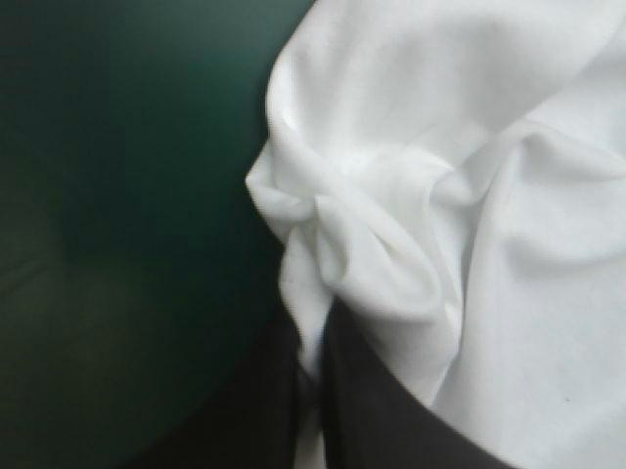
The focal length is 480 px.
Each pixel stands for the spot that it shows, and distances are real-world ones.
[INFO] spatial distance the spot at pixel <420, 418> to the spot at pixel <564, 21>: 10.7 cm
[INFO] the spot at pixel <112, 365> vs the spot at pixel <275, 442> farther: the spot at pixel <112, 365>
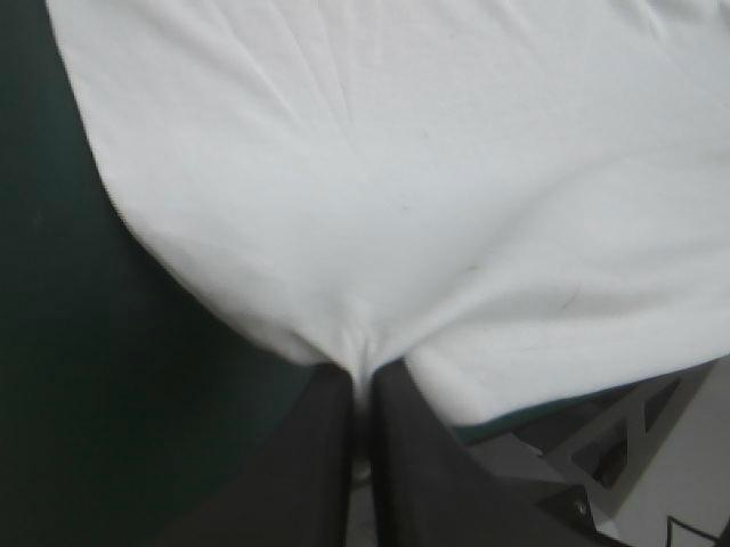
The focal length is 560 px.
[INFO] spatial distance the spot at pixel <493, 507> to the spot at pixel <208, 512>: 3.3 cm
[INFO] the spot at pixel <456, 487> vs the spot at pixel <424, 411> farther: the spot at pixel <424, 411>
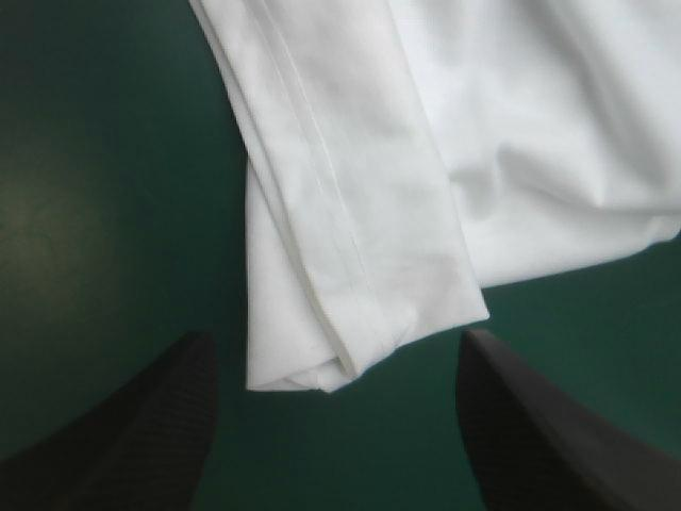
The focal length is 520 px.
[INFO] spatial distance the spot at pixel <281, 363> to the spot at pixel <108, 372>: 7.4 cm
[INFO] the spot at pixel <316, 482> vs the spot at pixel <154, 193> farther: the spot at pixel <316, 482>
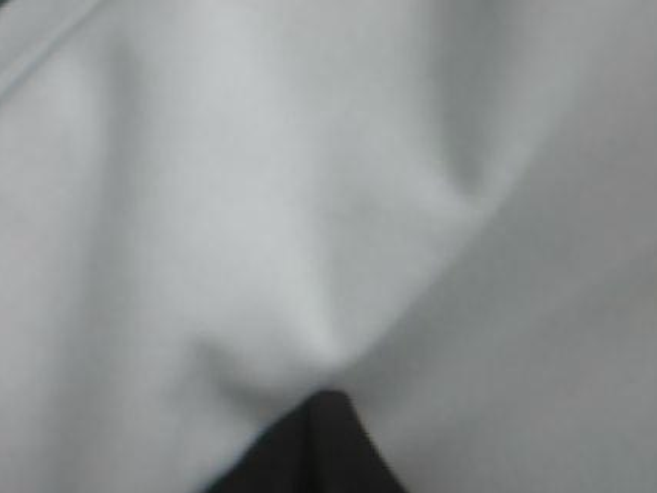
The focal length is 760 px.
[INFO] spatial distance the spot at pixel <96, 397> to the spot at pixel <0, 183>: 3.3 cm
